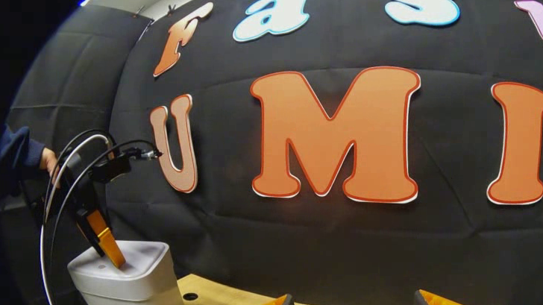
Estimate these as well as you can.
Input: Say how far point 191,83 is from point 270,30.
A) 28.6 cm
B) 161.0 cm
C) 90.6 cm
D) 50.9 cm
Output: A
Input: Need the farther of point 191,83 and point 289,123 from the camera.
A) point 191,83
B) point 289,123
Output: A
Input: What depth does the camera see point 482,212 at?
A) 31.0 cm
B) 20.5 cm
C) 46.9 cm
Output: A
Input: Is the separation between point 479,165 and the camera under 20 cm?
A) No
B) Yes
Output: A
Input: Which is nearest the camera out of point 270,30 and point 343,71?
A) point 343,71
B) point 270,30
Output: A
